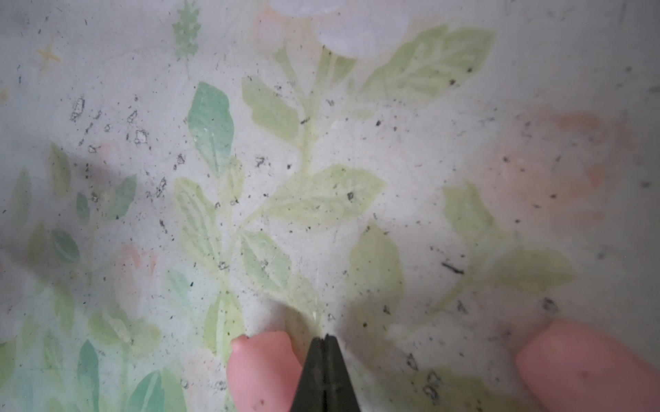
[request] Pixel (x=120, y=345) closer than 6.5 centimetres to the lens? Return a boolean.
[reply] False
[request] How much distance separates the camera from pixel (x=244, y=395)? A rough figure will do.
[reply] Roughly 10 centimetres.
[request] What depth does the camera see pixel (x=149, y=261) at? A rough figure will do.
[reply] Roughly 15 centimetres.
[request] Please tell me whether pixel (x=242, y=200) or pixel (x=78, y=122) is farther from the camera.
[reply] Pixel (x=78, y=122).
[request] How far does the camera sit from pixel (x=224, y=91)? A rough figure will do.
[reply] Roughly 13 centimetres.
[request] Estimate the camera's range to pixel (x=321, y=205). A rough figure will do.
[reply] Roughly 11 centimetres.
